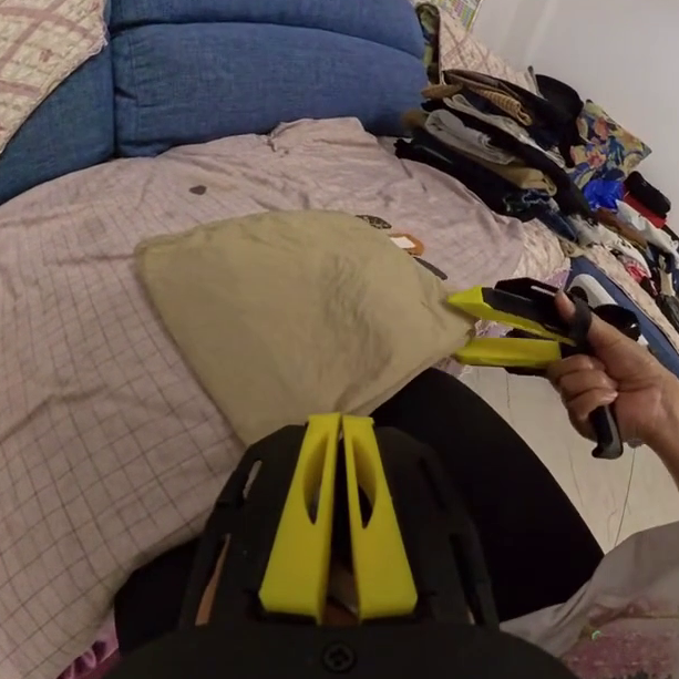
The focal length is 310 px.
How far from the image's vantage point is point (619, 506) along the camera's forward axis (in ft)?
3.233

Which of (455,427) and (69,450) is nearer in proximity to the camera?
(69,450)

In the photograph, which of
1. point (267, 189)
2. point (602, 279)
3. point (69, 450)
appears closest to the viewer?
point (69, 450)

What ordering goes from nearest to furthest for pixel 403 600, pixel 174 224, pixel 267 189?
pixel 403 600 → pixel 174 224 → pixel 267 189

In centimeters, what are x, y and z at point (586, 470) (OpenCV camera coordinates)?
(116.9, 53.9, 108.5)

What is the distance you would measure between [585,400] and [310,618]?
0.818ft

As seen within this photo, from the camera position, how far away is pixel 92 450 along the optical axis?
196mm

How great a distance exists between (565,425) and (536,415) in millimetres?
198

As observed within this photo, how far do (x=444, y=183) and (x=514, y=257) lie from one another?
312mm

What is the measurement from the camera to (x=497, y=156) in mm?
726

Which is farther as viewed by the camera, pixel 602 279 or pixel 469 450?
pixel 602 279

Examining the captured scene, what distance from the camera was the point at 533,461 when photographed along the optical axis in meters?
0.277

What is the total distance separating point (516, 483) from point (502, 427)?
0.061 metres

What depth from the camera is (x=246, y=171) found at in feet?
1.953

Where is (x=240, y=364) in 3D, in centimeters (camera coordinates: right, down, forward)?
(-8.8, 2.0, 27.0)

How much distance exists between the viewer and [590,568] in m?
0.225

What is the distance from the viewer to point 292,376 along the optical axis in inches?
10.61

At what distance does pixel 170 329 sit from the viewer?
0.948ft

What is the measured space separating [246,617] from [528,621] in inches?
14.32

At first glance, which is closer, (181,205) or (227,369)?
(227,369)

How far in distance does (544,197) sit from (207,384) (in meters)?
1.053

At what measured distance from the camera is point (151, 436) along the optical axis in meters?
0.217

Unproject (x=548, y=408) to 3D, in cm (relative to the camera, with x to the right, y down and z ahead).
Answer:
(100.8, 28.0, 126.9)
